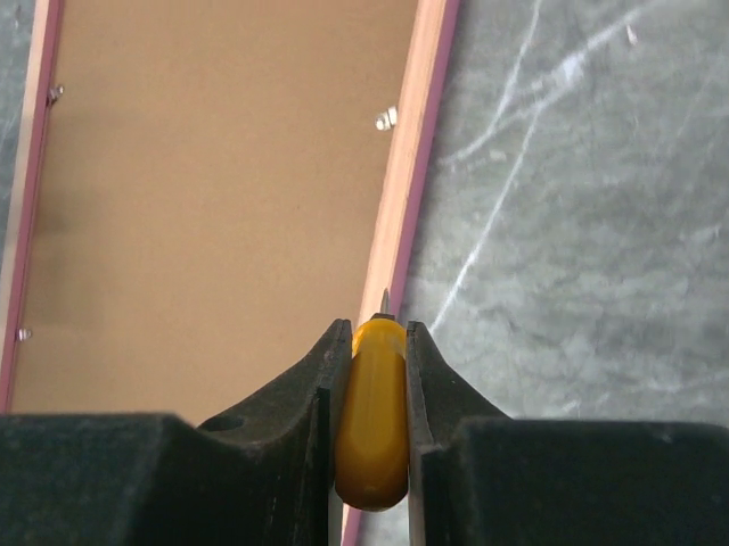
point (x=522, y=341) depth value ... 253mm.
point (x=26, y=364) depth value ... 418mm.
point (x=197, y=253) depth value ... 349mm.
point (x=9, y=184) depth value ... 444mm.
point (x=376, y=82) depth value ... 287mm.
